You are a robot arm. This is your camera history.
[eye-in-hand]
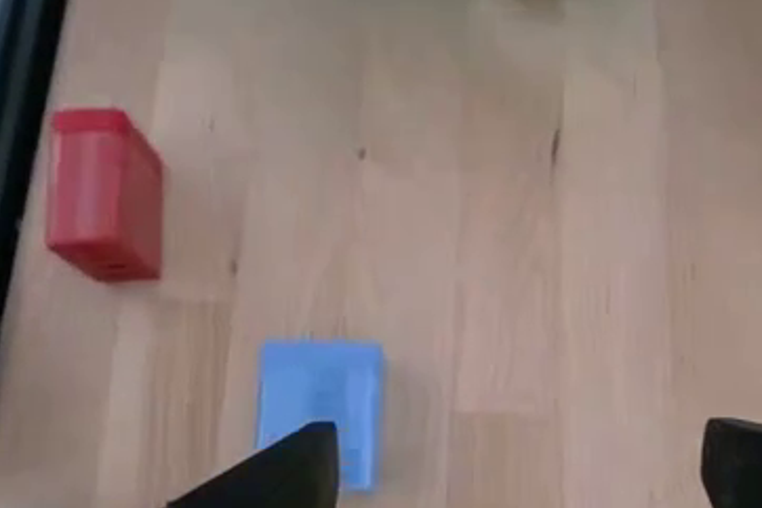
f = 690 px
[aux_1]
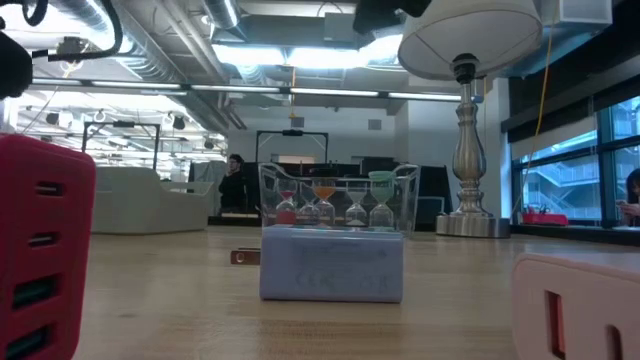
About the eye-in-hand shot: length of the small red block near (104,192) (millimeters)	67
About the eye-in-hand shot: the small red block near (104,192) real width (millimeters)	47
